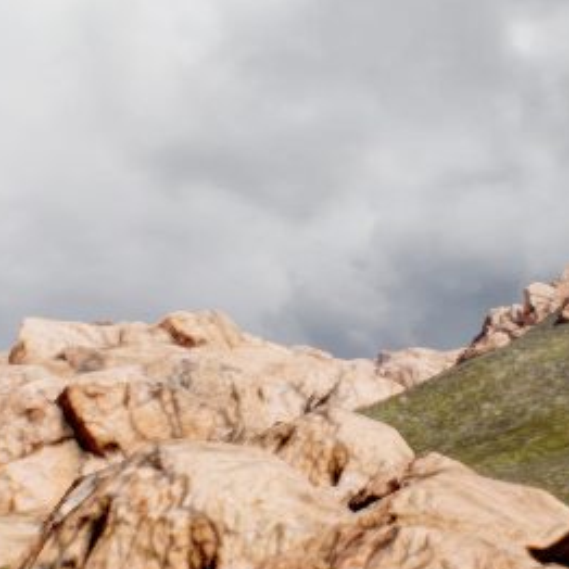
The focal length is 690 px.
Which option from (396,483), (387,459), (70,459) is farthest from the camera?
(70,459)

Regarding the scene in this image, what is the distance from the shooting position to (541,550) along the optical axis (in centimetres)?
1706

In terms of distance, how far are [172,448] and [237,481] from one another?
3.18 meters

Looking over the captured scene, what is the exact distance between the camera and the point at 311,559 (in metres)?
18.2

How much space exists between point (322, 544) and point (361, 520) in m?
1.26

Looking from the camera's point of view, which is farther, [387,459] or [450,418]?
[450,418]

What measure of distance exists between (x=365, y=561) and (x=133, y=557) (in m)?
9.57

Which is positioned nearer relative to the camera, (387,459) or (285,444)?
(387,459)

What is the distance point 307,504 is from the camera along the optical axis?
921 inches

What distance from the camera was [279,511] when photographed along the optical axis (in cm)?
2231

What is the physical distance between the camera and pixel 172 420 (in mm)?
76979

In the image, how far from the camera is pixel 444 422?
76585 millimetres

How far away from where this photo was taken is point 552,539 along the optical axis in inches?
736

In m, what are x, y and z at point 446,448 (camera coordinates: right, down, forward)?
(14.70, 14.96, 60.49)

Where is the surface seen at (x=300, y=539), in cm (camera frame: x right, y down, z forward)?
(61, 780, 2089)

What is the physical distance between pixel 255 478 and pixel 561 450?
29.0 meters

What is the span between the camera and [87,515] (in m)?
24.6

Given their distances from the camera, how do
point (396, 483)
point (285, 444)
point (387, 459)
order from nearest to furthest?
point (396, 483), point (387, 459), point (285, 444)

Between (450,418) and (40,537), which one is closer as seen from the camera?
(40,537)

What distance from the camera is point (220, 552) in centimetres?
2130

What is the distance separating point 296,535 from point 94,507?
7822 millimetres

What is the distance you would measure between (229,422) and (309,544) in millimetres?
61876

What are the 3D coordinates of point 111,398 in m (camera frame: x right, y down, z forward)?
(-18.08, 12.76, 77.34)
